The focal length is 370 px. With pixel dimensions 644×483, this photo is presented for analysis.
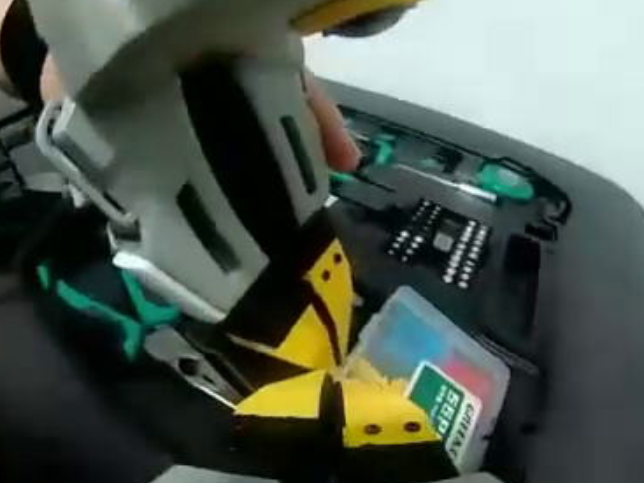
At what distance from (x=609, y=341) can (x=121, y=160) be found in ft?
0.843

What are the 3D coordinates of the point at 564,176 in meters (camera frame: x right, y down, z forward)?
(0.319, -0.080, 0.409)

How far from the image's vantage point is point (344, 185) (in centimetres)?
28.0

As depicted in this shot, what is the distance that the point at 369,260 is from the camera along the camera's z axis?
21.3cm

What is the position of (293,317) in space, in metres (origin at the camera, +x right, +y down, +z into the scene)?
(-0.009, 0.024, 0.117)

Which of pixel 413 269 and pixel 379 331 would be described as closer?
pixel 379 331

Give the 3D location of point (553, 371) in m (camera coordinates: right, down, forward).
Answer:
(0.118, 0.070, 0.156)

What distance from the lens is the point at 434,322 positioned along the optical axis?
6.91 inches

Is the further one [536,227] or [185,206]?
[536,227]

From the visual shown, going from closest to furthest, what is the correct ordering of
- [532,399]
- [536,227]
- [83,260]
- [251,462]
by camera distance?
[251,462], [532,399], [83,260], [536,227]

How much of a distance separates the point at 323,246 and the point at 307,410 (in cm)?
5.7

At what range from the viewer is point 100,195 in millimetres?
70

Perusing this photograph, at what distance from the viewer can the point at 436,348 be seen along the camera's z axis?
16.3cm

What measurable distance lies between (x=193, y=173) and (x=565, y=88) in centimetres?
59.1

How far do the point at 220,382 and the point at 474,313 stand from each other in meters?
0.134

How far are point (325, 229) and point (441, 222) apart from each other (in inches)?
6.00

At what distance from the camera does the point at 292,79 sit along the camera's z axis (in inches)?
4.03

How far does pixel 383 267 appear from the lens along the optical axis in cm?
21.0

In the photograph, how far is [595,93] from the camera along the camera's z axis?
423 mm

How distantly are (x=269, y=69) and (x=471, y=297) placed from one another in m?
0.164

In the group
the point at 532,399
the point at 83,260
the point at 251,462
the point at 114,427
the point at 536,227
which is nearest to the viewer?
the point at 251,462

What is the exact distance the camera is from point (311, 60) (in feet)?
2.219

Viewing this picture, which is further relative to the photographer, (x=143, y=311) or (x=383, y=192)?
(x=383, y=192)
